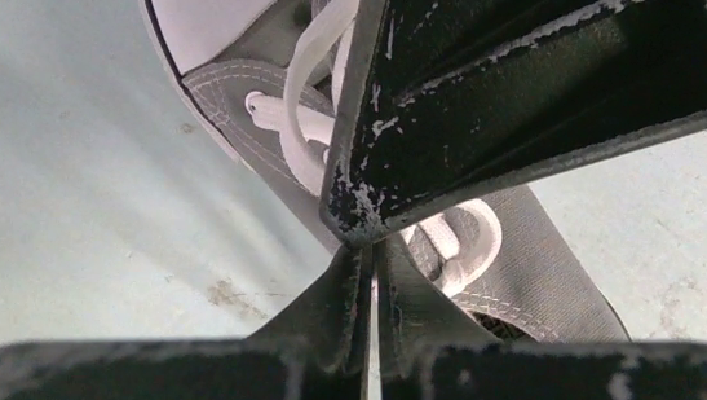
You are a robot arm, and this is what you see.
The z-distance from the camera to the surface at (67, 190) is 24.2 cm.
The z-distance from the camera to the surface at (604, 289) is 22.7 cm.
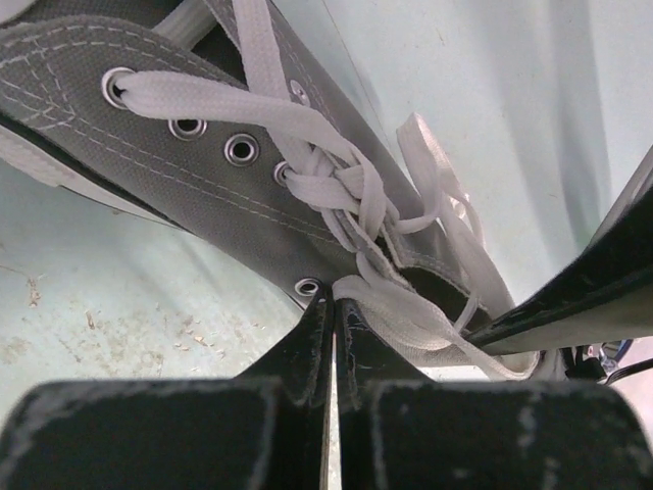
The z-distance from the camera to the surface at (539, 34) is 30.3 cm.
The z-distance from the camera to the surface at (633, 74) is 42.6 cm.
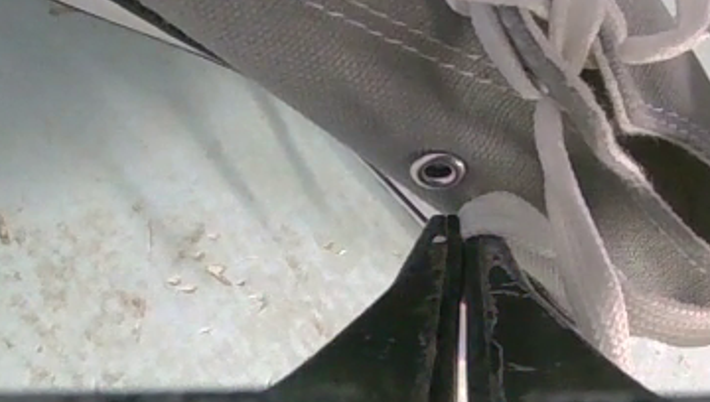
The z-distance from the camera to the surface at (326, 320) is 18.6 cm.
The z-distance from the camera to the surface at (261, 125) is 16.8 cm.
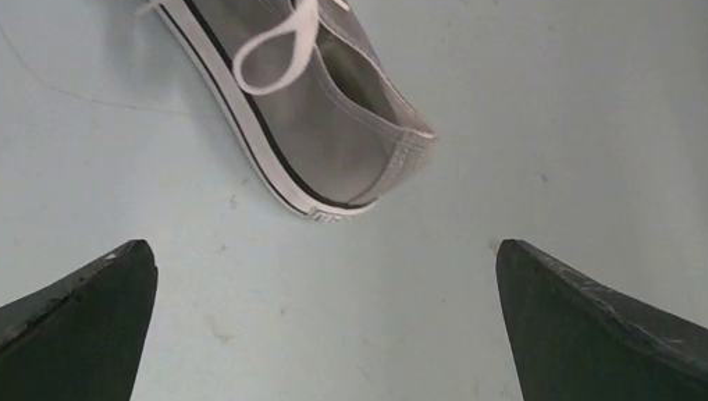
The z-distance from the camera to the surface at (433, 21) is 38.7 cm.
The z-distance from the camera to the surface at (430, 57) is 37.4 cm.
